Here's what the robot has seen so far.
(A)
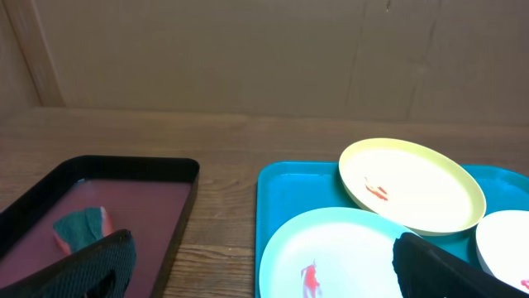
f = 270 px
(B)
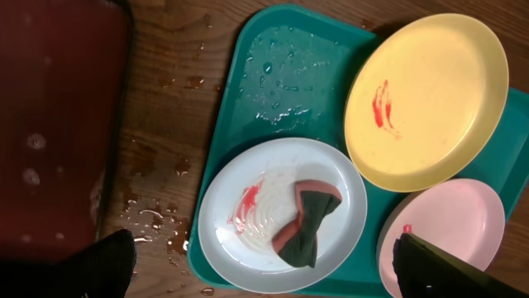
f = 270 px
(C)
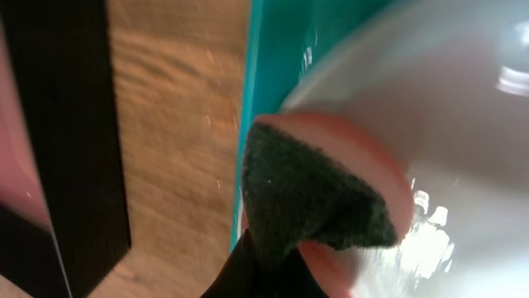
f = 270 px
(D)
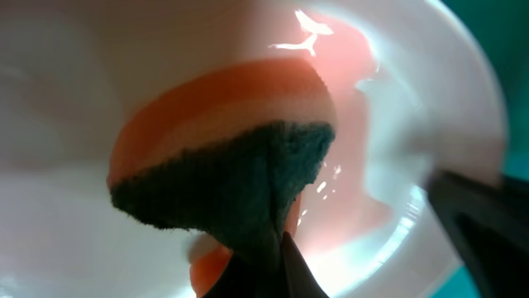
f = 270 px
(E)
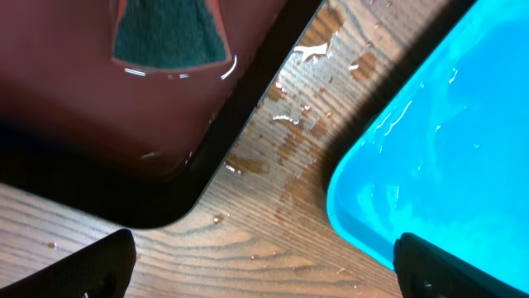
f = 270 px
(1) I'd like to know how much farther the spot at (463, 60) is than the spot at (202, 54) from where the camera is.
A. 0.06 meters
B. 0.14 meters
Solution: A. 0.06 meters
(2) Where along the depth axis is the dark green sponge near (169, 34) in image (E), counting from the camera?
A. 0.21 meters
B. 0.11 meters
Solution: B. 0.11 meters
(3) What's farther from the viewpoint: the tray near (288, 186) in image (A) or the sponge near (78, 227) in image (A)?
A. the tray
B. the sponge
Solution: A. the tray
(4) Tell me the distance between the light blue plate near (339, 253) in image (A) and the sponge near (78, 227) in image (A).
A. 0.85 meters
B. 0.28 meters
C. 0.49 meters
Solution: B. 0.28 meters
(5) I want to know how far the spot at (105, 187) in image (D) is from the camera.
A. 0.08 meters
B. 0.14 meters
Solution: A. 0.08 meters
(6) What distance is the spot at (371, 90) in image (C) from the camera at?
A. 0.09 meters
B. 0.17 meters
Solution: A. 0.09 meters
